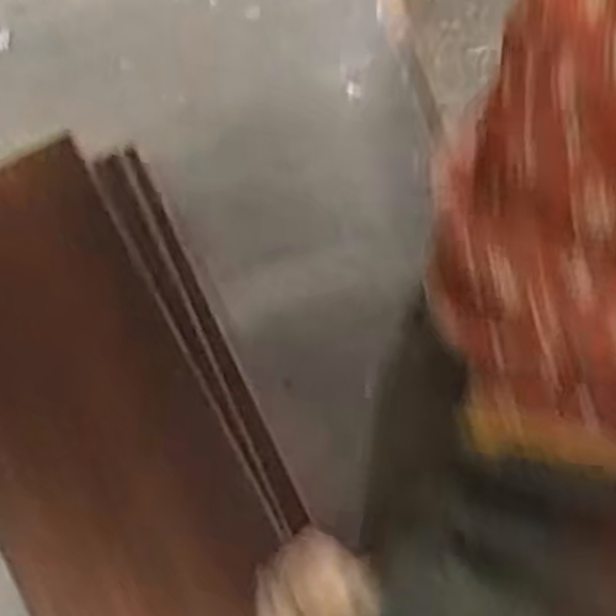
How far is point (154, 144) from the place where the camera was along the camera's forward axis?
41.7 centimetres

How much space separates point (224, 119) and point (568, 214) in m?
0.173

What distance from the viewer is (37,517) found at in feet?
1.023

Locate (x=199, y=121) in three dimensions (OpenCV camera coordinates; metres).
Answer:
(-0.045, -0.078, 0.417)

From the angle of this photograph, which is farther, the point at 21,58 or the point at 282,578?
the point at 21,58

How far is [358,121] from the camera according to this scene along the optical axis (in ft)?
1.355

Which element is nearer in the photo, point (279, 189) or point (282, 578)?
point (282, 578)

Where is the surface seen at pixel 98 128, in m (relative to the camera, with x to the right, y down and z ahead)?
(-0.089, -0.076, 0.420)

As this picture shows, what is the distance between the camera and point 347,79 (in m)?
0.421

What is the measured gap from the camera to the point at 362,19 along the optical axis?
1.413ft

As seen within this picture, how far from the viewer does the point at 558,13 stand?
0.286 metres

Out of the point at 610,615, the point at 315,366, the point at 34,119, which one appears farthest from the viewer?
the point at 34,119

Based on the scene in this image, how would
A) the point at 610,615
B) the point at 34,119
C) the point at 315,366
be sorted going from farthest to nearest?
the point at 34,119 > the point at 315,366 > the point at 610,615

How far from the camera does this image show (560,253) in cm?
29.0

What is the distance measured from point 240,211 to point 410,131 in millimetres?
78

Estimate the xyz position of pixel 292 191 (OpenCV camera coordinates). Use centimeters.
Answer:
(-0.6, -4.8, 40.6)

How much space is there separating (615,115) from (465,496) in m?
0.123

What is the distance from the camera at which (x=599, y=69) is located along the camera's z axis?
28.1 cm

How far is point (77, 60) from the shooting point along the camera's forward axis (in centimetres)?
43.1

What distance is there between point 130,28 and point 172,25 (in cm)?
1.8

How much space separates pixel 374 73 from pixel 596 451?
193mm

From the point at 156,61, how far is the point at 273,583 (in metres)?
0.233
